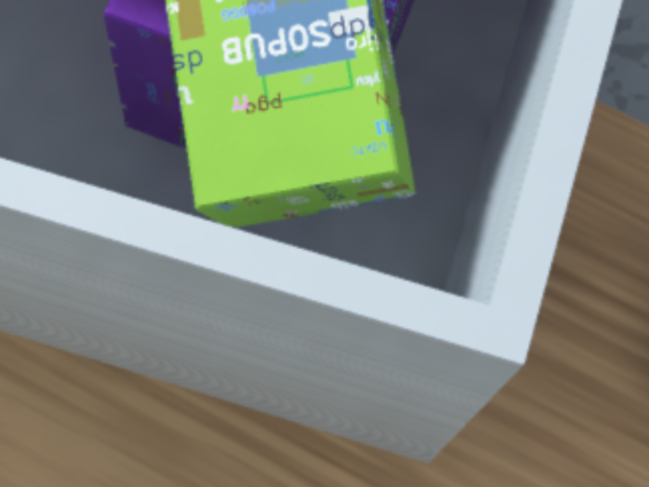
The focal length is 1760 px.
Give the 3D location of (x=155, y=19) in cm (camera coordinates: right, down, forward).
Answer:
(-4.1, -5.5, 42.9)

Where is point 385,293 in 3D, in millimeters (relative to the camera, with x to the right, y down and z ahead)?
(12, 10, 341)

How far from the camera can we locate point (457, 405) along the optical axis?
0.403m

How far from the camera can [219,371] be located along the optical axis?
459 millimetres

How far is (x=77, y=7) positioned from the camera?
528mm

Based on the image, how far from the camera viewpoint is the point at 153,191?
51.6 centimetres

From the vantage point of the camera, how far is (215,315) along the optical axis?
38.6 centimetres

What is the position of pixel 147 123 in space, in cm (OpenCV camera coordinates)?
(-5.1, -3.5, 50.7)

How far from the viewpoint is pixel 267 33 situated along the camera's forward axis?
39.3cm

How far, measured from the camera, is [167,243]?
0.341 metres

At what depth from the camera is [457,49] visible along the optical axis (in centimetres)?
53.1

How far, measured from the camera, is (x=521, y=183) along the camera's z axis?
35.3 cm
